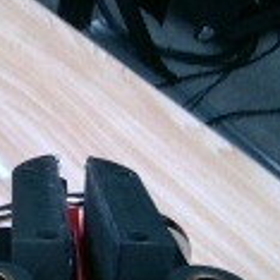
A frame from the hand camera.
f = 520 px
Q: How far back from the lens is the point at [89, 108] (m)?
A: 0.49 m
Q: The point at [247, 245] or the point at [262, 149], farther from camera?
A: the point at [262, 149]
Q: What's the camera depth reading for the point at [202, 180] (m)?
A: 0.45 m
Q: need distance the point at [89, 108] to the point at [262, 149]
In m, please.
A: 1.06 m
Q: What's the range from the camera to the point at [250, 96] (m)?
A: 1.62 m
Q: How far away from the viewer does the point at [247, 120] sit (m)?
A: 1.55 m
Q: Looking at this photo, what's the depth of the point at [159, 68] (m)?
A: 1.55 m
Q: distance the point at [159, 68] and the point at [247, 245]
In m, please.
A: 1.17 m
